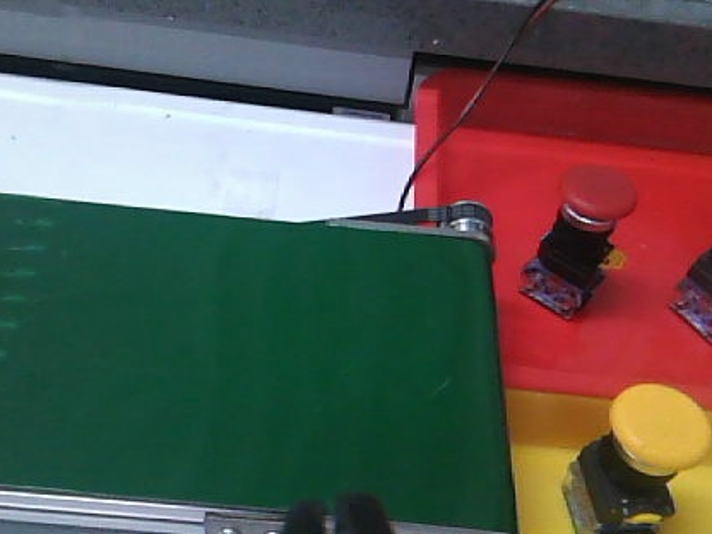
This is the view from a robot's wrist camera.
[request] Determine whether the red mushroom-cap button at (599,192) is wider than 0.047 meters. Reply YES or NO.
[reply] NO
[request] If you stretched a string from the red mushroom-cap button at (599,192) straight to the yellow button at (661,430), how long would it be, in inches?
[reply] It comes to 5.4 inches.
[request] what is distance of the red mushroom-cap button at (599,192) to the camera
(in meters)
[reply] Roughly 0.407 meters from the viewpoint.
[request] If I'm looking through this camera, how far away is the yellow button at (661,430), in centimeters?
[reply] The camera is 31.9 centimeters from the yellow button at (661,430).
